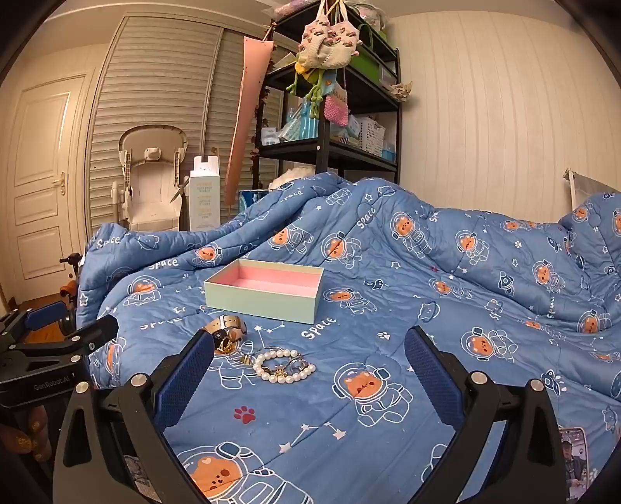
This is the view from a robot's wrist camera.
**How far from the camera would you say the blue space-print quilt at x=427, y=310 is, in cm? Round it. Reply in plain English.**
The camera is separated from the blue space-print quilt at x=427, y=310 by 41 cm.

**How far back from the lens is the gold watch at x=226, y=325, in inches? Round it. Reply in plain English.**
Along the camera's viewing axis, the gold watch at x=226, y=325 is 11 in out.

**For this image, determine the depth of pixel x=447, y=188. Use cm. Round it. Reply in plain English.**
Pixel x=447, y=188 is at a depth of 125 cm.

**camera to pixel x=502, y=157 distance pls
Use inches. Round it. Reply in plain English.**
The camera is separated from pixel x=502, y=157 by 37 in.

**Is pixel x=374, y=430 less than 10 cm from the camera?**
No

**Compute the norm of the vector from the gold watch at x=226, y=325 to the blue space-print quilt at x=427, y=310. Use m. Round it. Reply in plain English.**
The vector from the gold watch at x=226, y=325 to the blue space-print quilt at x=427, y=310 has a length of 0.35 m.

